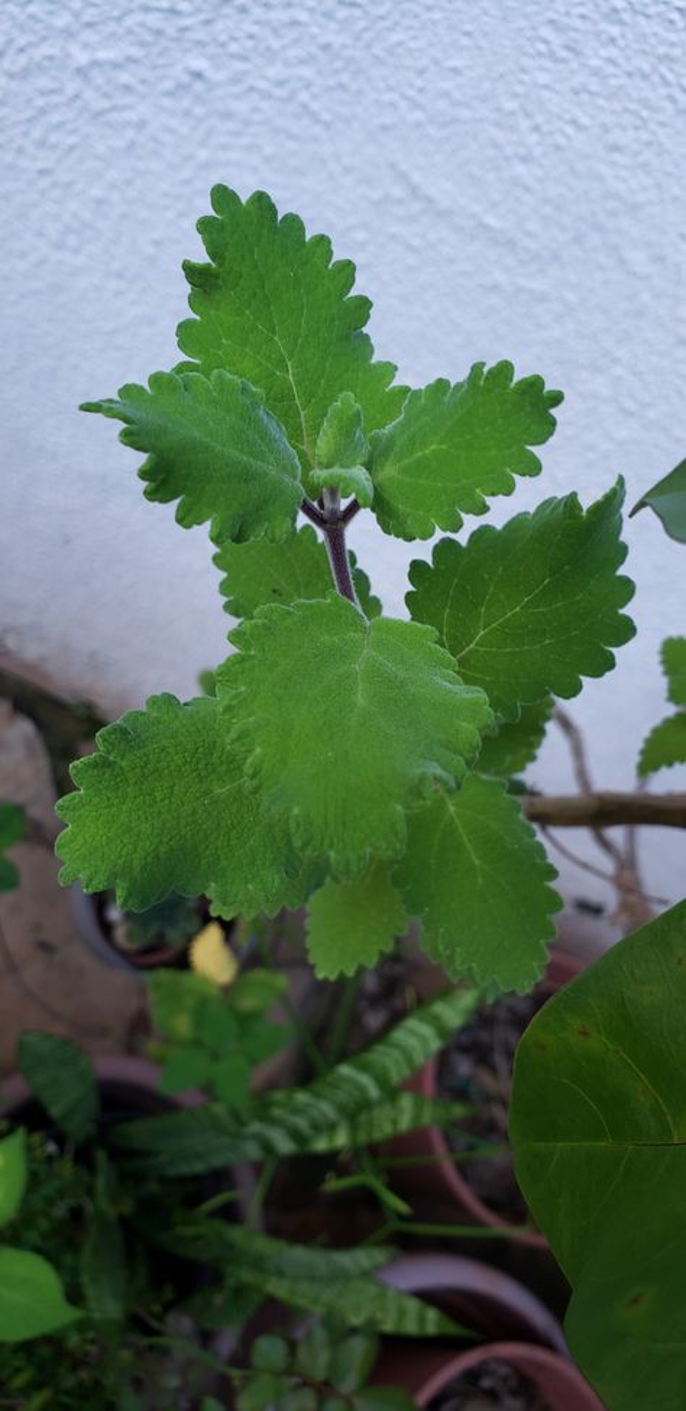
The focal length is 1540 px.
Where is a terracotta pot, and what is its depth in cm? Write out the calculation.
Pixel: (439, 1151)
Edges: (436, 1200), (555, 948)
Size in the image = √((555 − 436)² + (1200 − 948)²) = 279 px
Physical size ≈ 14.1 cm
Distance from the camera = focal length × physical size ÷ size in the image = 1540 × 14.1 ÷ 279 = 77.8 cm
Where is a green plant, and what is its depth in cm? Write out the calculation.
Pixel: (319, 644)
Edges: (290, 216), (371, 963)
Size in the image = √((371 − 290)² + (963 − 216)²) = 751 px
Physical size ≈ 19.4 cm
Distance from the camera = focal length × physical size ÷ size in the image = 1540 × 19.4 ÷ 751 = 39.8 cm
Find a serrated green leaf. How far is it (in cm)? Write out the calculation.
Pixel: (282, 317)
Edges: (213, 190), (369, 430)
Size in the image = √((369 − 213)² + (430 − 190)²) = 286 px
Physical size ≈ 7.4 cm
Distance from the camera = focal length × physical size ÷ size in the image = 1540 × 7.4 ÷ 286 = 39.8 cm
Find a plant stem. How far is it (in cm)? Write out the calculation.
Pixel: (339, 560)
Edges: (330, 521), (356, 607)
Size in the image = √((356 − 330)² + (607 − 521)²) = 90 px
Physical size ≈ 2.4 cm
Distance from the camera = focal length × physical size ÷ size in the image = 1540 × 2.4 ÷ 90 = 41.1 cm
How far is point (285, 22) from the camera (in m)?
0.521
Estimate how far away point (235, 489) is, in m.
0.371
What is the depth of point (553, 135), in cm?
52.6
